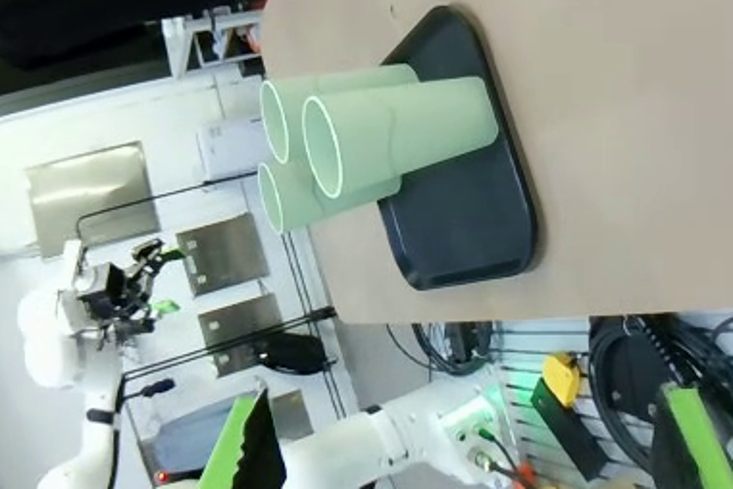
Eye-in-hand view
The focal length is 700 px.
Give the 3D distance separating the black tray at 462,220 and the cup at 368,137. I need it in mm.
=> 209 millimeters
